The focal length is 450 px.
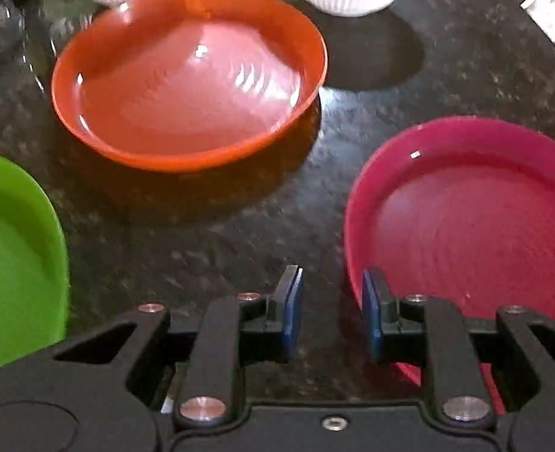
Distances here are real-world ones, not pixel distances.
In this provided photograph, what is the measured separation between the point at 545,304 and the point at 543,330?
0.147m

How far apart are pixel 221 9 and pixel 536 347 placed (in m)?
0.337

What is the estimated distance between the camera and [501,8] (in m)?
0.381

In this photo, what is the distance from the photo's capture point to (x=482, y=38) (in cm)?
34.6

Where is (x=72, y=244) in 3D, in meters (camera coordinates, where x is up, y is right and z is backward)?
(-0.012, -0.111, -0.224)

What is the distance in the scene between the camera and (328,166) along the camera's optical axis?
25.7cm

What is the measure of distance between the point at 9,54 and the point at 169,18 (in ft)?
0.481

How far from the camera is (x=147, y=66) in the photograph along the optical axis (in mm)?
296

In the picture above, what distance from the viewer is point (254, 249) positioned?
227 millimetres

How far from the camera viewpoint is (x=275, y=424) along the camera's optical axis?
61mm

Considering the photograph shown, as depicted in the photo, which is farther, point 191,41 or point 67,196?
point 191,41

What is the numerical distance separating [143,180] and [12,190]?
8.0 cm

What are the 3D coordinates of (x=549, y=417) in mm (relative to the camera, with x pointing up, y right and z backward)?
(-30, 38, -53)

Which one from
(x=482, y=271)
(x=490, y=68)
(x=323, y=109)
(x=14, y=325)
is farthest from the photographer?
(x=490, y=68)

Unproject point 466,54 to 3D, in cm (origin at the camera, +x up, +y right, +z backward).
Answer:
(14.2, 15.6, -33.0)

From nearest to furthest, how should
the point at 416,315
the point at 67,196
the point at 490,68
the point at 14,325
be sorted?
the point at 416,315
the point at 14,325
the point at 67,196
the point at 490,68

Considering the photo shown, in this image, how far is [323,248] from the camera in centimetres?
22.8

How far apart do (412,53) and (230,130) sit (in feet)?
0.545

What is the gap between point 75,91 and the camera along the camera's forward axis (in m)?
0.271

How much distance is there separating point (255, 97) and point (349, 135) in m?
0.067

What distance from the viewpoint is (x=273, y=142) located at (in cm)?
26.6

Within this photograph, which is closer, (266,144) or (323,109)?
(266,144)

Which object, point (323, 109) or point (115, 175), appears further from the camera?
point (323, 109)
